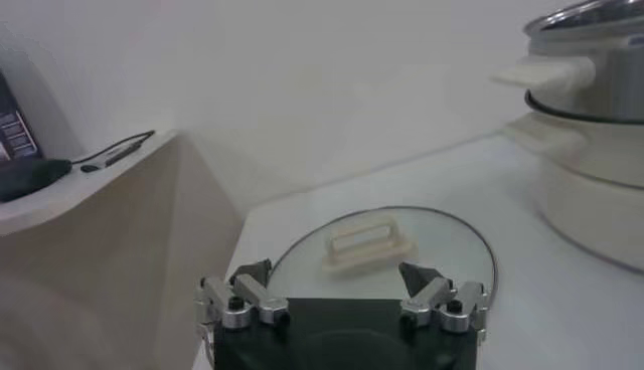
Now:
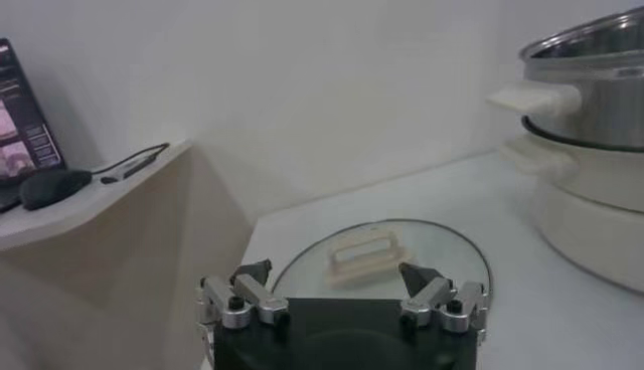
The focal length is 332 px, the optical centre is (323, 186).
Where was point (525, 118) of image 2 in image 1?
[529, 96]
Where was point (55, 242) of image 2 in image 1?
[36, 238]
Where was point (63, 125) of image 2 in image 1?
[40, 112]
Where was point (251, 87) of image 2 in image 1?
[240, 71]
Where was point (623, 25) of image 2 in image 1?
[628, 1]
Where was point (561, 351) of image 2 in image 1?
[573, 336]
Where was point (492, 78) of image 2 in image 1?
[489, 61]
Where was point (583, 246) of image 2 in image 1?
[590, 228]
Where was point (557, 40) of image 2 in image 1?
[562, 16]
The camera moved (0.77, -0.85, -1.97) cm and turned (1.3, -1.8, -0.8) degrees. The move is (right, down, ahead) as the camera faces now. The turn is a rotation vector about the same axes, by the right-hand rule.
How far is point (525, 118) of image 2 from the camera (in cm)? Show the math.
Same point in image 1: (529, 96)
Lens distortion: small
Without the rotation = (529, 96) rotated by (-1.3, 1.8, 0.8) degrees = (544, 105)
Parallax in x = 544 - 525 = 19 px
Pixels from centre = 544 - 323 = 221 px
Depth = (focal length * move right - pixels from centre * move ahead) / parallax = (332 * 0.77 - 221 * (-1.97)) / 19 = (255.64 - (-435.37)) / 19 = 691.01 / 19 = 36.4 cm
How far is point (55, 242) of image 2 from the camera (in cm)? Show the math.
Same point in image 1: (36, 238)
Lens distortion: small
Without the rotation = (36, 238) rotated by (-1.3, 1.8, 0.8) degrees = (52, 240)
Parallax in x = 52 - 55 = -3 px, too small to triangulate
Estimated depth ≈ 74.7 cm
